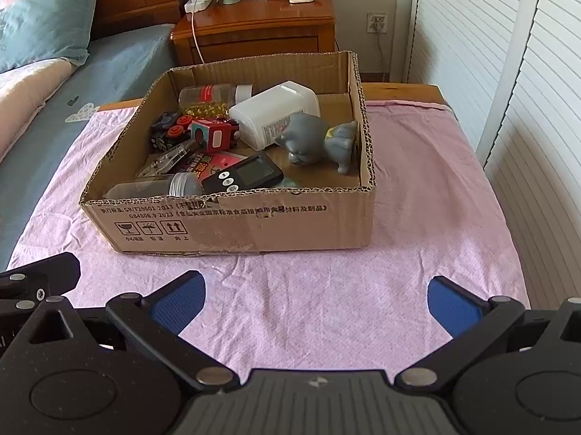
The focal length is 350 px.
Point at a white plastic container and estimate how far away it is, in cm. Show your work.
Location: (276, 112)
Edge pixels: (240, 132), (314, 93)
Size in the image = sqrt((314 - 240)^2 + (132 - 93)^2) = 84 px
True size ≈ 9.1 cm
Distance from the camera = focal length * true size / size in the image = 350 * 9.1 / 84 = 37.9 cm
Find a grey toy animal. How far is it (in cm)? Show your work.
Location: (320, 144)
Edge pixels: (281, 134), (353, 148)
Size in the image = sqrt((353 - 281)^2 + (148 - 134)^2) = 73 px
True size ≈ 6.8 cm
Distance from the camera = focal length * true size / size in the image = 350 * 6.8 / 73 = 32.6 cm
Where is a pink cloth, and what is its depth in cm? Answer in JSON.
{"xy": [422, 202], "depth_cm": 33.6}
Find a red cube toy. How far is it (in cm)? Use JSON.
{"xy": [213, 135], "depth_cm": 33.7}
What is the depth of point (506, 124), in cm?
58.8
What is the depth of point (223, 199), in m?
0.245
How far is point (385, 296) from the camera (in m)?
0.273
